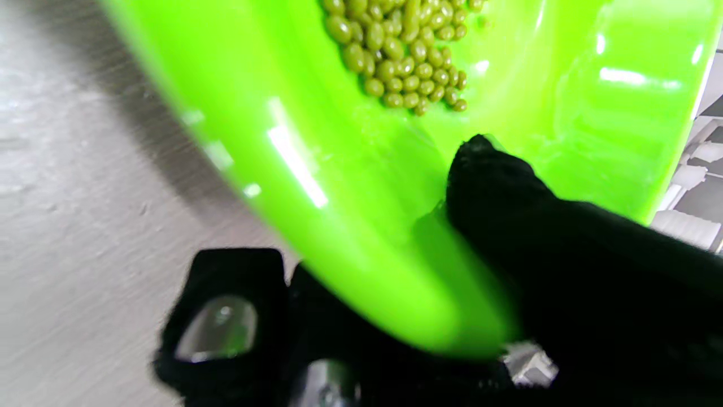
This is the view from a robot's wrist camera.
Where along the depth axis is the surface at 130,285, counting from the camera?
around 131 millimeters
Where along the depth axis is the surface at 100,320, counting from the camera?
around 130 millimeters
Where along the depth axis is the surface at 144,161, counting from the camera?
around 111 millimeters
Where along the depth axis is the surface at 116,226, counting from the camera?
around 116 millimeters
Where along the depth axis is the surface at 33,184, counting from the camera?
around 95 millimeters
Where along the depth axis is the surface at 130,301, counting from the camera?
around 134 millimeters
